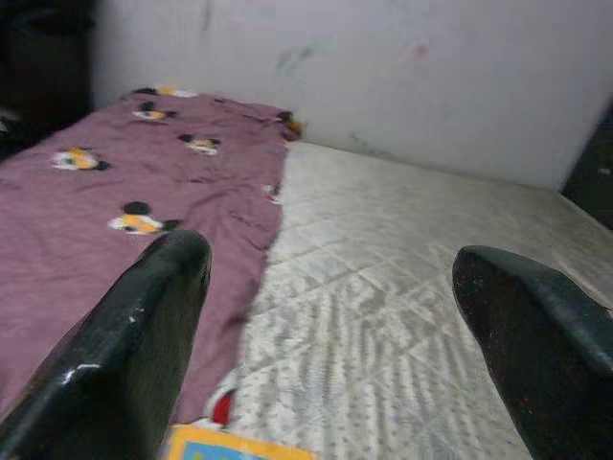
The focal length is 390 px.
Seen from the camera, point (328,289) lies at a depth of 698 millimetres.
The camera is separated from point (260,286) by 671 millimetres.
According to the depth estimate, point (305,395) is 501 millimetres from the camera.
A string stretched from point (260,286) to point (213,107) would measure 836 millimetres.
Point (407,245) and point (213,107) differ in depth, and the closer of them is point (407,245).
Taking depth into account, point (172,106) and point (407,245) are 863 millimetres apart.
